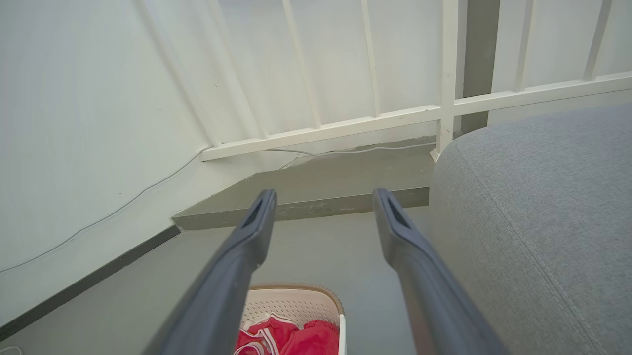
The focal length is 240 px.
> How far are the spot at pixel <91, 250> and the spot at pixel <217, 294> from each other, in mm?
1057 mm.
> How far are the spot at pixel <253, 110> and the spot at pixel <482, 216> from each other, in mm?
702 mm.
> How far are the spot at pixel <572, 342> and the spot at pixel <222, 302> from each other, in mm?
258 mm.
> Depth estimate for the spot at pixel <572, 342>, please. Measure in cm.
16.8 cm.
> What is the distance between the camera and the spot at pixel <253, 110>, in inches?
31.3 in.
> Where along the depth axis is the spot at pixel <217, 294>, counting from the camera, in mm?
63 mm.
